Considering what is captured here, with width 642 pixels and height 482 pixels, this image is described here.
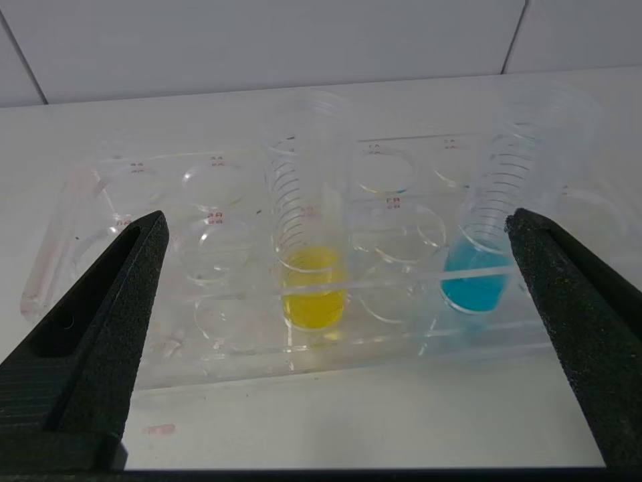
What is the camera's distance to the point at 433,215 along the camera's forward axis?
0.919 ft

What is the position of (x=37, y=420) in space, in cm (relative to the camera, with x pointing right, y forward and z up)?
(-4.1, 6.0, -2.6)

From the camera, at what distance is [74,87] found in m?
0.346

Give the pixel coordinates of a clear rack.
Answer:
[83, 200]

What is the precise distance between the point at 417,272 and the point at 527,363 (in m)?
0.071

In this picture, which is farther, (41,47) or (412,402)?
(41,47)

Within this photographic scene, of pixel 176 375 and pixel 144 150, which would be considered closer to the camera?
pixel 176 375

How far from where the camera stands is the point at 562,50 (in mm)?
382

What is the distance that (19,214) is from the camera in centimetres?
27.2

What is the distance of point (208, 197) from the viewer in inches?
11.27

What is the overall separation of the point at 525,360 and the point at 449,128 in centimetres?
19.1

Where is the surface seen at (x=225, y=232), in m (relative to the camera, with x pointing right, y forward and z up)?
(-0.059, 0.266, 0.005)

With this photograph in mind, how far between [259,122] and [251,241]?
12.1cm

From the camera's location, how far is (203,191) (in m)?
0.289

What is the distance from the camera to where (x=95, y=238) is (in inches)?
10.25

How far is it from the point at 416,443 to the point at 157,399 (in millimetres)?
121

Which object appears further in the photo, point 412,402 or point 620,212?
point 620,212

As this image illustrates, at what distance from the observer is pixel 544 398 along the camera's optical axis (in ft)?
0.679
